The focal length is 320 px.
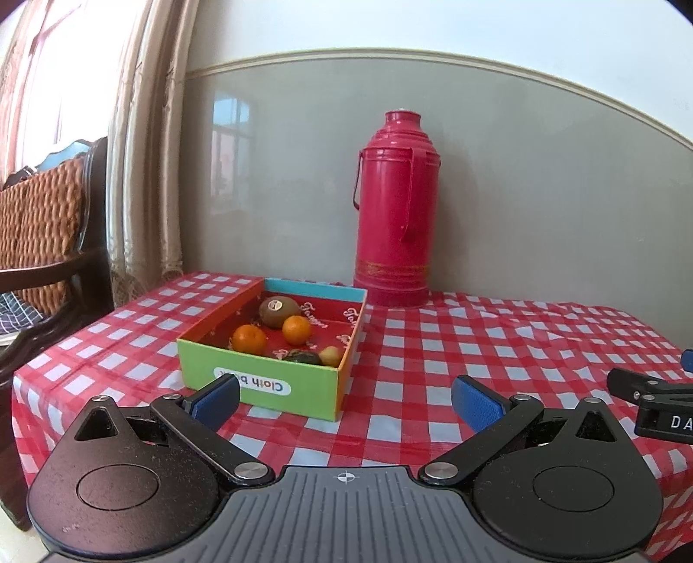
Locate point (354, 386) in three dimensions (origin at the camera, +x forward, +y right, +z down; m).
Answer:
(0.348, 0.008, 0.095)

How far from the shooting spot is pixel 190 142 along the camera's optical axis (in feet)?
2.348

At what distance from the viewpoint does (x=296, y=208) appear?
0.728 m

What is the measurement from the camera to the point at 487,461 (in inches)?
2.49

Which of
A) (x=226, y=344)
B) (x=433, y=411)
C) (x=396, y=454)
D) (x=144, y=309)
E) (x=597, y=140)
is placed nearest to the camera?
(x=396, y=454)

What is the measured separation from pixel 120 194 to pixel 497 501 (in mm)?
862

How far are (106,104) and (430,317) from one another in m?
1.310

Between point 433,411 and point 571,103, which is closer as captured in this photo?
point 433,411

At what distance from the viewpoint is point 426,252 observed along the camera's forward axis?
58.5 cm

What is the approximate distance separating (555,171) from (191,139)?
0.920 metres

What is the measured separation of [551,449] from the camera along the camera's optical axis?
0.061 metres

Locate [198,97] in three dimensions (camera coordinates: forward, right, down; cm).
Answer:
(67.6, -39.8, -54.2)

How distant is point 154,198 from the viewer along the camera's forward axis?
0.686m

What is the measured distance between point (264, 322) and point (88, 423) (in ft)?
1.300

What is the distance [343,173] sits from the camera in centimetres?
68.8

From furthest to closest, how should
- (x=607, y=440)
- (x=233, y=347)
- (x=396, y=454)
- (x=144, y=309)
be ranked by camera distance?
1. (x=144, y=309)
2. (x=233, y=347)
3. (x=396, y=454)
4. (x=607, y=440)

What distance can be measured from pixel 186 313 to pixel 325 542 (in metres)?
0.529

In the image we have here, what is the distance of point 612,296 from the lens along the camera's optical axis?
0.649m

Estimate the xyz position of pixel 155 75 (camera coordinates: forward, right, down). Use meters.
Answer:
(0.558, -0.479, -0.562)

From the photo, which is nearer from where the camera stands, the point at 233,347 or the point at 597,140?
the point at 233,347

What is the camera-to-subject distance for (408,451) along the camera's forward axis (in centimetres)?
25.2

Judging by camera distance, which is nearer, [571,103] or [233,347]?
[233,347]
